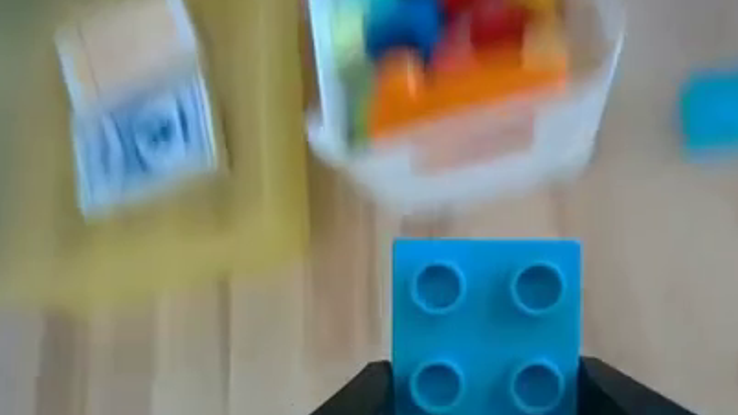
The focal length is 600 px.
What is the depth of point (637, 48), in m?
0.33
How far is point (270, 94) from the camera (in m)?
0.30
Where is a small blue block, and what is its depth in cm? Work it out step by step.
Location: (720, 109)
Endpoints: (715, 69), (723, 153)
Size in the image = sqrt((723 - 715)^2 + (153 - 69)^2) = 84 px
True size: about 4.1 cm
Distance from the camera = focal length * true size / size in the image = 600 * 4.1 / 84 = 29.3 cm
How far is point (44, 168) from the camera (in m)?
0.37
